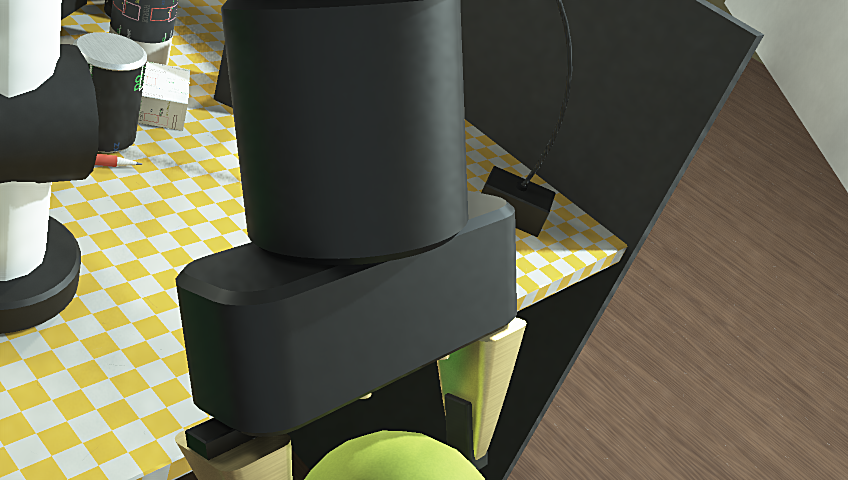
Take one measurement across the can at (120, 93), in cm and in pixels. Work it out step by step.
True size ~ 12.0 cm
Edges: (106, 33), (132, 144)
Size in pixels = sqrt((132 - 106)**2 + (144 - 33)**2) = 114 px
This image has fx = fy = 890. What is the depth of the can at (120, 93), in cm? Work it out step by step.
Distance from the camera = focal length * true size / size in pixels = 890 * 12.0 / 114 = 93.7 cm
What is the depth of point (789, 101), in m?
4.479
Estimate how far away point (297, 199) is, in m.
0.242
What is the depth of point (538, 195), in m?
1.106
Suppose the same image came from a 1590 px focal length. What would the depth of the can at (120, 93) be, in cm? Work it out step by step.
Distance from the camera = focal length * true size / size in pixels = 1590 * 12.0 / 114 = 167.4 cm
